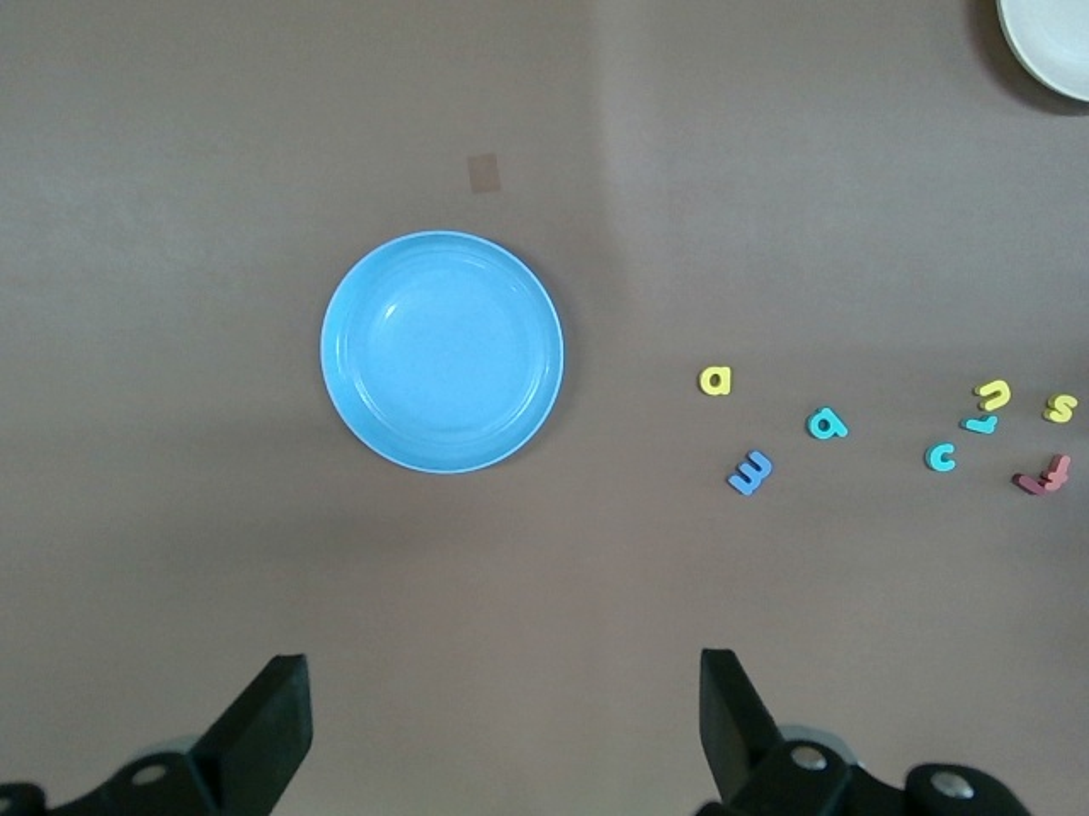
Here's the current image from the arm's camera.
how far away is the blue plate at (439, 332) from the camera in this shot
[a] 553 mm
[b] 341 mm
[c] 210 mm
[a]
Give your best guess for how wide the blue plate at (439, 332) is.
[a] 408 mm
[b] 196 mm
[b]
